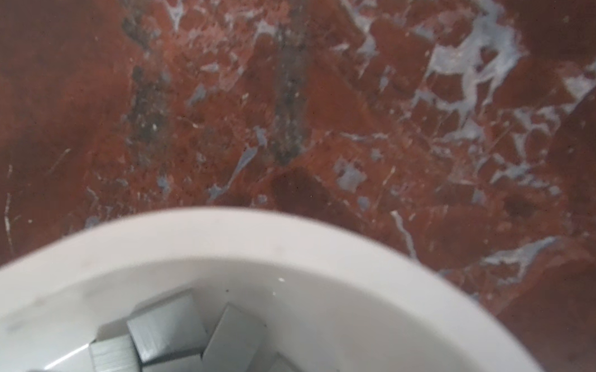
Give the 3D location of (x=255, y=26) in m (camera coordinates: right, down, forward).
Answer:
(-0.014, -0.043, 0.116)

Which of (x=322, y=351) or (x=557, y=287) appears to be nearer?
(x=322, y=351)

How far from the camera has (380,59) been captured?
122 mm

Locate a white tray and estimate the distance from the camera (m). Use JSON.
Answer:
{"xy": [215, 228], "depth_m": 0.045}

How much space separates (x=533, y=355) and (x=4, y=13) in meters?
0.182

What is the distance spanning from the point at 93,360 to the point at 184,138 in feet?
0.213

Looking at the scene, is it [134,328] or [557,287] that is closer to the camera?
[134,328]

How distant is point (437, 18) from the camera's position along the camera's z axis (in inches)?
4.96

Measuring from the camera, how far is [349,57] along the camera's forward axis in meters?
0.120

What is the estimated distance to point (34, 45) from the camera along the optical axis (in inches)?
4.10

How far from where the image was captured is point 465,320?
4.8 centimetres

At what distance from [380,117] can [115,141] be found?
0.256 feet

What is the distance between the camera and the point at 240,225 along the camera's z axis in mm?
46

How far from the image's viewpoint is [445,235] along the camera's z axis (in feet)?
0.394

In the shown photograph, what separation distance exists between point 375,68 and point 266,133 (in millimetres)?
36

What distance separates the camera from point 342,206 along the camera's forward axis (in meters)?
0.116

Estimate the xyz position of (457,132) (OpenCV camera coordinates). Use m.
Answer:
(0.043, -0.013, 0.124)
